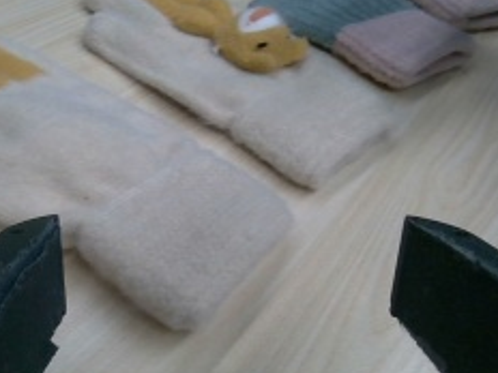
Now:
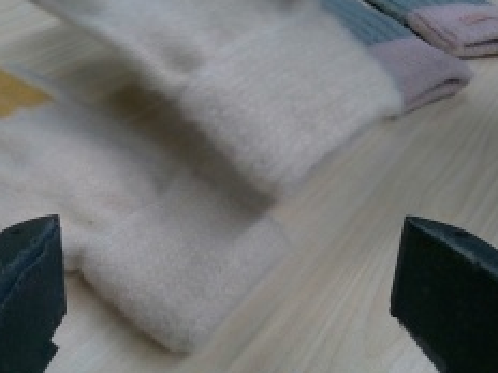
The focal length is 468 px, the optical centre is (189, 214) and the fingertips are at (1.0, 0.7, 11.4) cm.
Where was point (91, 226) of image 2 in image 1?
[87, 201]
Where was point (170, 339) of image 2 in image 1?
[171, 318]
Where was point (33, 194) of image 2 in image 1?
[26, 169]
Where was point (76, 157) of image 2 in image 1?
[70, 131]
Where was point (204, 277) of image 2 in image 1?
[206, 253]
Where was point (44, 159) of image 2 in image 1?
[36, 133]
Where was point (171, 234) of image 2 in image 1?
[171, 209]
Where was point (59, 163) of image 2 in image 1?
[52, 137]
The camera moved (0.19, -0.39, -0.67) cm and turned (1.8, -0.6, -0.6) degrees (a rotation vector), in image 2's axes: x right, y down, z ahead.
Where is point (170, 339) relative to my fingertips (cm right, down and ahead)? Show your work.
In image 1: (171, 318)
Lens distortion: small
Without the rotation = (171, 318) rotated by (-1.8, 0.6, 0.6) degrees = (175, 333)
Shift in y = 333 − 339 = -6 px, too small to triangulate
Estimated depth ≈ 15.4 cm
Right of the camera = (x − centre x) × depth / focal length = (170 − 189) × 15.4 / 468 = -0.6 cm
Down from the camera = (y − centre y) × depth / focal length = (339 − 214) × 15.4 / 468 = 4.1 cm
Offset = (right, down, depth) − fingertips = (-0.6, 4.1, 15.4) − (1.0, 0.7, 11.4) = (-1.6, 3.4, 4.0) cm
Between the fingers? no
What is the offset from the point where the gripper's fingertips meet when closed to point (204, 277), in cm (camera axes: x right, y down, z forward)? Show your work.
In image 1: (206, 253)
Lens distortion: small
Without the rotation = (206, 253) rotated by (-1.8, 0.6, 0.6) degrees = (210, 268)
Shift in y = 268 − 277 = -9 px, too small to triangulate
Estimated depth ≈ 16.8 cm
Right of the camera = (x − centre x) × depth / focal length = (204 − 189) × 16.8 / 468 = 0.5 cm
Down from the camera = (y − centre y) × depth / focal length = (277 − 214) × 16.8 / 468 = 2.3 cm
Offset = (right, down, depth) − fingertips = (0.5, 2.3, 16.8) − (1.0, 0.7, 11.4) = (-0.5, 1.6, 5.4) cm
Between the fingers? no
